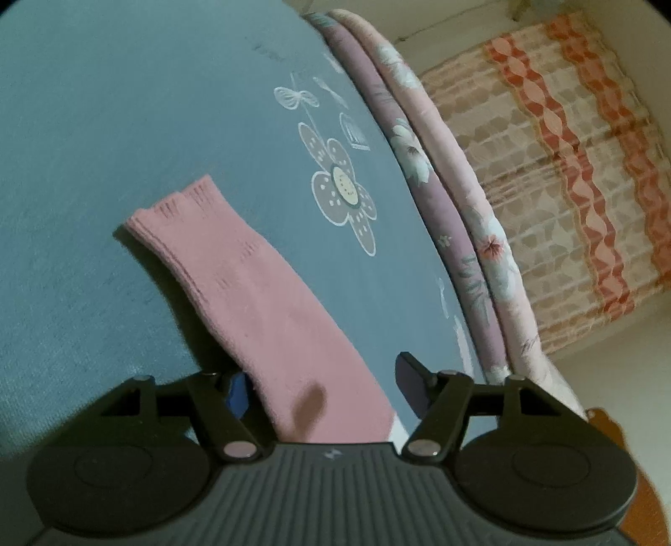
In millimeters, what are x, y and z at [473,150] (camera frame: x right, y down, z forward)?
(999, -939, 1905)

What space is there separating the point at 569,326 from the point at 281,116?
7.815ft

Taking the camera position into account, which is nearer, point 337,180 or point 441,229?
point 337,180

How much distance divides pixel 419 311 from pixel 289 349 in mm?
300

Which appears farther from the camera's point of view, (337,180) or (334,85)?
(334,85)

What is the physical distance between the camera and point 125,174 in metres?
0.116

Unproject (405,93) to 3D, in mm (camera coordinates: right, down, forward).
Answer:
(223, -577, 803)

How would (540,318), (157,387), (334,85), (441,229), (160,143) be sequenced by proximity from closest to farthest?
1. (157,387)
2. (160,143)
3. (334,85)
4. (441,229)
5. (540,318)

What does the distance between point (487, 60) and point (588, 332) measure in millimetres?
2144

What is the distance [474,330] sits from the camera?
32.36 inches

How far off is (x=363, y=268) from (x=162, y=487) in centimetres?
27.9

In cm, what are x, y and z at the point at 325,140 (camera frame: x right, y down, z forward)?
(-0.8, -18.0, 36.3)

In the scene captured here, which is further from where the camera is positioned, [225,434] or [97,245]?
[97,245]

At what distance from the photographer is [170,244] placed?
120 millimetres

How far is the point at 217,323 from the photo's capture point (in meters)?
0.125

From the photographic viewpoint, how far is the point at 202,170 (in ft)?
0.534

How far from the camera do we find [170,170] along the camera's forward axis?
0.465 feet

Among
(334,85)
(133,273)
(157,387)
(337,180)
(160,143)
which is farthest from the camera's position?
(334,85)

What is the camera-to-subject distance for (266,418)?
0.138 metres

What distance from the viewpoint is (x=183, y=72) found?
17.1 centimetres

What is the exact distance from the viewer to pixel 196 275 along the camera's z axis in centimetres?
12.5

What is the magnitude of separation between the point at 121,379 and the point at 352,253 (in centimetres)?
23.9

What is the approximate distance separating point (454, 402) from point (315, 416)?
95 millimetres
